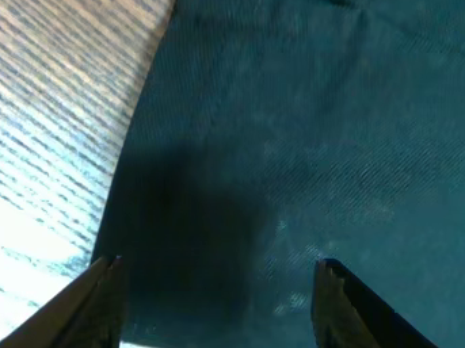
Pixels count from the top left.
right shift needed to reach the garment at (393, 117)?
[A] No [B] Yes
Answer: B
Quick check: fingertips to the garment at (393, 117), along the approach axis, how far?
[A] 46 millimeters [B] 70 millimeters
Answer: A
